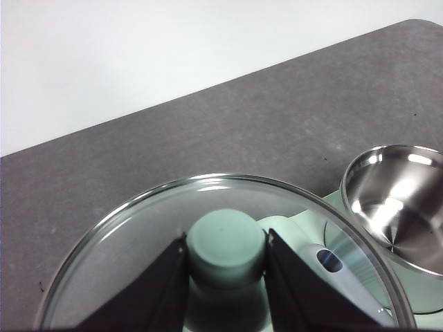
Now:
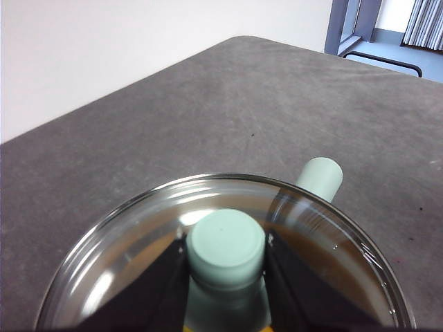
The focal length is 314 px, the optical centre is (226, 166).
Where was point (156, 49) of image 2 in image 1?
[343, 24]
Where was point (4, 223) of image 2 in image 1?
[238, 133]
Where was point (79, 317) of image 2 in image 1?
moved
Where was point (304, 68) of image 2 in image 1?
out of view
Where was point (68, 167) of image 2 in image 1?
[274, 107]
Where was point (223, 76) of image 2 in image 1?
[396, 57]
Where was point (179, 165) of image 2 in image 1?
[352, 124]
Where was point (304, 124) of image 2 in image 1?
out of view
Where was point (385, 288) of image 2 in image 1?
moved
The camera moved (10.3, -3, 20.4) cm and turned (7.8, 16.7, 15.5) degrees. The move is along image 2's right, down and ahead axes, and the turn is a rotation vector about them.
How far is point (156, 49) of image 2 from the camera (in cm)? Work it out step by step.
In image 1: (343, 24)
Lens distortion: small
With the camera's turn undone = (343, 24) rotated by (-7.8, -16.7, -15.5) degrees = (212, 66)
Shift in x = 212 − 156 = 56 px
Pixels from centre = 212 − 226 = -14 px
Depth = (focal length × move right − pixels from centre × move ahead) / shift = (314 × 10.3 − (-14) × 20.4) / 56 = (3234.2 − (-285.6)) / 56 = 3519.8 / 56 = 62.9 cm
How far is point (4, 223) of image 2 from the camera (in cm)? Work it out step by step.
In image 1: (238, 133)
Lens distortion: small
With the camera's turn undone = (238, 133) rotated by (-7.8, -16.7, -15.5) degrees = (142, 186)
Shift in x = 142 − 4 = 138 px
Pixels from centre = 142 − 226 = -84 px
Depth = (focal length × move right − pixels from centre × move ahead) / shift = (314 × 10.3 − (-84) × 20.4) / 138 = (3234.2 − (-1713.6)) / 138 = 4947.8 / 138 = 35.9 cm
